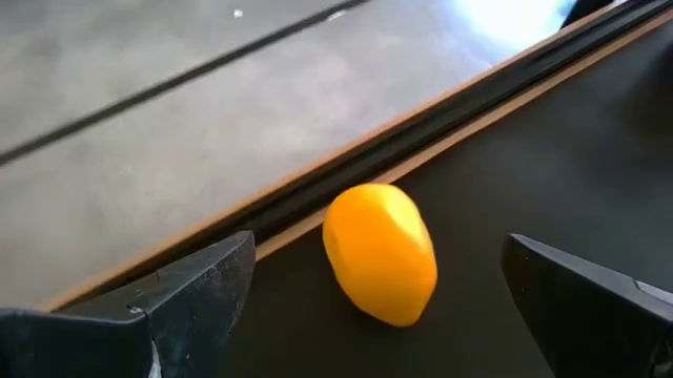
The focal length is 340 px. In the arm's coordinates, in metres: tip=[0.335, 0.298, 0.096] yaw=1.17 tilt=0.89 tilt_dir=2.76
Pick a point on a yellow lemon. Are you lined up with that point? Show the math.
Yellow lemon: pixel (376, 242)
Spot straight below the gripper: (364, 301)
Error right in the picture ≈ 0.007 m
Error up in the picture ≈ 0.026 m
Picture right, in the arm's axes = (cos(yaw), sin(yaw)) = (cos(1.17), sin(1.17)) = (0.390, 0.921)
Picture up, in the arm's axes = (-sin(yaw), cos(yaw)) = (-0.921, 0.390)
Move = error right × picture right + error up × picture up = 0.007 × (0.390, 0.921) + 0.026 × (-0.921, 0.390) = (-0.021, 0.017) m
Goal = tip + move = (0.335, 0.298) + (-0.021, 0.017) = (0.314, 0.315) m
Distance to move = √((-0.021)² + 0.017²) = 0.027 m
Lined up (within 0.02 m)? 0.027 ≥ 0.02, so no
